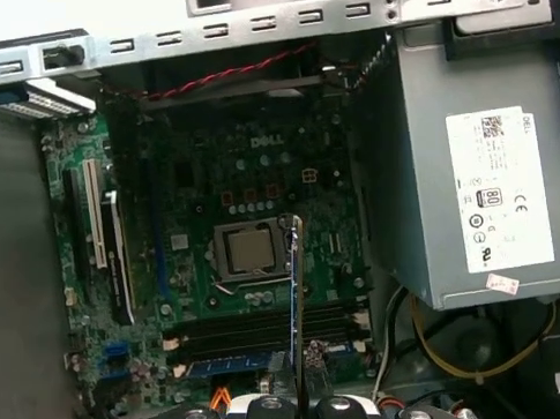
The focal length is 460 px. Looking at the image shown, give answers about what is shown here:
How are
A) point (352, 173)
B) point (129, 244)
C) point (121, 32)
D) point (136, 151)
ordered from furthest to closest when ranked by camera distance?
1. point (352, 173)
2. point (136, 151)
3. point (129, 244)
4. point (121, 32)

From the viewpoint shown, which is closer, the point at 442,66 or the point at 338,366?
the point at 442,66

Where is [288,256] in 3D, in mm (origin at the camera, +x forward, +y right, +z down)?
(362, 6, 37)

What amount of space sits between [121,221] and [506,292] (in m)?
0.227

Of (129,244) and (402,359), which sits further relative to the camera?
(402,359)

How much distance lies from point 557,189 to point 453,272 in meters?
0.065

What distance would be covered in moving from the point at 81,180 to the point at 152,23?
143 millimetres

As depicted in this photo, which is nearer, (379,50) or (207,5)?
(379,50)

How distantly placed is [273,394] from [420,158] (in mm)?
140

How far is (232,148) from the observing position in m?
0.364

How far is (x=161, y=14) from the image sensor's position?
0.371 m

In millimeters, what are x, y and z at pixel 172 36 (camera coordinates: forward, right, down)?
(206, -49, -80)

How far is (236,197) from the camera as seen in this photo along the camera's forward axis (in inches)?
14.33

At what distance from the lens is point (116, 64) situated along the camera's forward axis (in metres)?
0.206

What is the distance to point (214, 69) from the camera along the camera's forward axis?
220 millimetres

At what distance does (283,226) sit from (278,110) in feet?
0.323

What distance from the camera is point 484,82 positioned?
0.729 feet

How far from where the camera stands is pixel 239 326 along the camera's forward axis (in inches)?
14.37

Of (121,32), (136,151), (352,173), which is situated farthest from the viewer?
(352,173)

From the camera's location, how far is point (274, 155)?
1.195 ft

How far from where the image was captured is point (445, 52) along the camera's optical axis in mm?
221

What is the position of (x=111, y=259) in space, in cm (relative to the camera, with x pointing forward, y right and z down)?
(29.7, -11.0, 3.2)

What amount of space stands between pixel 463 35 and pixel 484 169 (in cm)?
6.4
